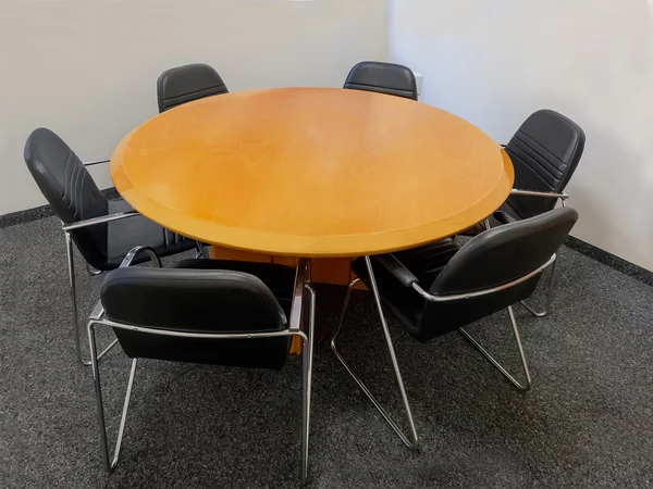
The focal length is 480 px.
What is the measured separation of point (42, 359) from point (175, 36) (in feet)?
6.21

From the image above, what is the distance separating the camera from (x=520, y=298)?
1.48 metres

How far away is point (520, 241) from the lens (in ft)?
3.95

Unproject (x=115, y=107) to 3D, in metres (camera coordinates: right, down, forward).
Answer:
(-1.22, -0.80, 2.76)

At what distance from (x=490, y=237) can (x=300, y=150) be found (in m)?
0.81

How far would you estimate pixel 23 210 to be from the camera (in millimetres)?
2744

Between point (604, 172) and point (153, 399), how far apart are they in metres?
2.27

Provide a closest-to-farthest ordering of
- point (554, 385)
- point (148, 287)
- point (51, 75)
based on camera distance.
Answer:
point (148, 287)
point (554, 385)
point (51, 75)

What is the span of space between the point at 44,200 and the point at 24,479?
1.80 metres

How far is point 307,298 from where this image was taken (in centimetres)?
172

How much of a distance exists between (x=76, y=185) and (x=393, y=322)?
4.43 ft

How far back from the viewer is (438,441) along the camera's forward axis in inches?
62.6

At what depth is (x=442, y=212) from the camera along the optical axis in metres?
1.37

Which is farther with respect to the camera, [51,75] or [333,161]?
[51,75]

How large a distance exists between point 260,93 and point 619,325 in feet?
6.40

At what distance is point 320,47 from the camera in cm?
327

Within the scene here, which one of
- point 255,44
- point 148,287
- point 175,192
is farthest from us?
point 255,44

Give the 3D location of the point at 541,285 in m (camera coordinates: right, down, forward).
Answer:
(1.04, 0.20, 2.31)

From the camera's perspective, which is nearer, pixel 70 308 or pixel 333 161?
pixel 333 161

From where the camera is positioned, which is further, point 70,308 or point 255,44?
point 255,44

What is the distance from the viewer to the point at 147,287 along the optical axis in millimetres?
1049

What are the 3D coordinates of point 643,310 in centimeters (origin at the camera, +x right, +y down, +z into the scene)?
(143, 30, 216)

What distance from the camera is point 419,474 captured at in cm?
149
